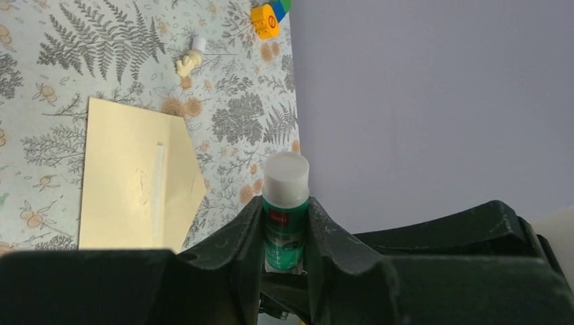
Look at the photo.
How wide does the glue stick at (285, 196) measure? 0.018 meters
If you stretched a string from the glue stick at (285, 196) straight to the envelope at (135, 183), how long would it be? 0.339 meters
